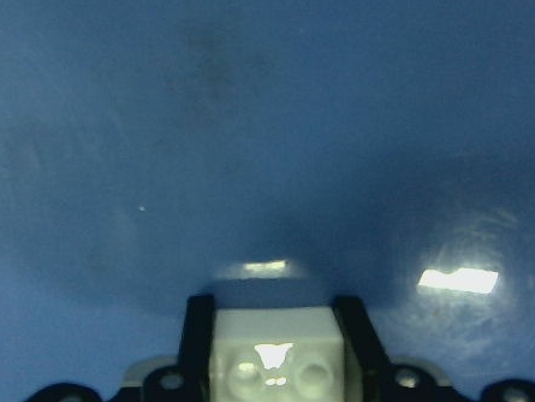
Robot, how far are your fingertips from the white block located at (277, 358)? The gap is 1.9 cm.
